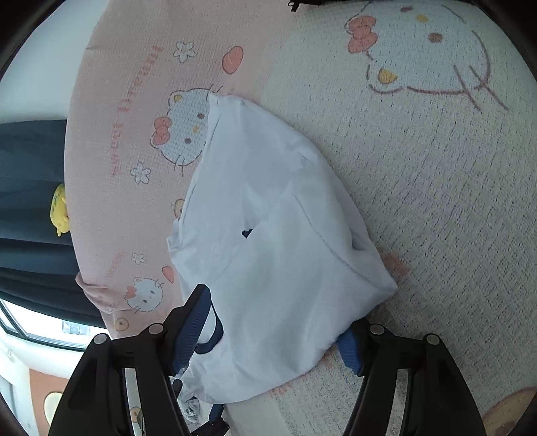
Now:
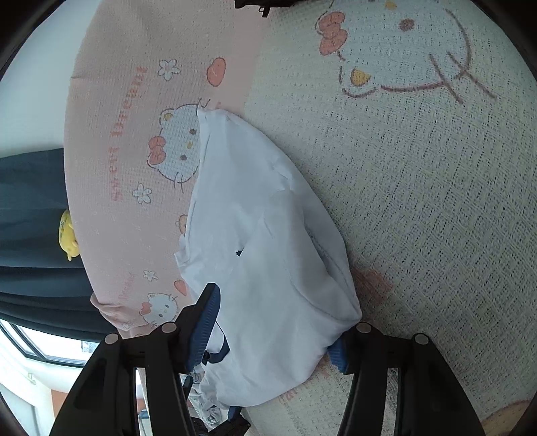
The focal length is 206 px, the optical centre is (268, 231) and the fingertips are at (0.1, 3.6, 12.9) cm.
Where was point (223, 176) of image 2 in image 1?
[232, 160]
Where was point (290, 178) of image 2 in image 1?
[313, 158]
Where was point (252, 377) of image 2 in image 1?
[246, 367]
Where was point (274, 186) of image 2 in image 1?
[291, 167]
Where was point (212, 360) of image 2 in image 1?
[200, 350]
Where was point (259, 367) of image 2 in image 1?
[256, 354]
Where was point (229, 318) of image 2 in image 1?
[228, 299]
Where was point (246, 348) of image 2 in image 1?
[243, 333]
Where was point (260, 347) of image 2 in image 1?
[261, 331]
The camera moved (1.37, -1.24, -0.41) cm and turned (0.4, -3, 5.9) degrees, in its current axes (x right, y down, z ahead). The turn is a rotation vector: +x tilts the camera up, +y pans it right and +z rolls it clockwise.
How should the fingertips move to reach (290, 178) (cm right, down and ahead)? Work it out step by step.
Same point in image 1: (313, 158)
Lens distortion: small
With the camera's turn undone = (313, 158) rotated by (-0.4, 3, -5.9) degrees = (317, 154)
Parallax in x = 317 - 290 = 27 px
Pixels from centre = 317 - 268 = 49 px
Depth = (focal length · move right - pixels from centre · move ahead) / parallax = (206 · 1.37 - 49 · (-0.41)) / 27 = (282.22 - (-20.09)) / 27 = 302.31 / 27 = 11.2 cm
Right of the camera = (x - centre x) · depth / focal length = (290 - 268) · 11.2 / 206 = 1.2 cm
Down from the camera = (y - centre y) · depth / focal length = (178 - 231) · 11.2 / 206 = -2.9 cm
From the fingertips = (right, down, depth) - fingertips = (1.2, -2.9, 11.2) - (0.1, 3.6, 12.9) = (1.1, -6.5, -1.7) cm
Between the fingers? no
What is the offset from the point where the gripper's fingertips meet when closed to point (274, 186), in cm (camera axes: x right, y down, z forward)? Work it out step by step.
Same point in image 1: (291, 167)
Lens distortion: too large to triangulate
Estimated depth ≈ 14.1 cm
Right of the camera = (x - centre x) · depth / focal length = (274 - 268) · 14.1 / 206 = 0.4 cm
Down from the camera = (y - centre y) · depth / focal length = (186 - 231) · 14.1 / 206 = -3.1 cm
From the fingertips = (right, down, depth) - fingertips = (0.4, -3.1, 14.1) - (0.1, 3.6, 12.9) = (0.3, -6.7, 1.2) cm
Between the fingers? no
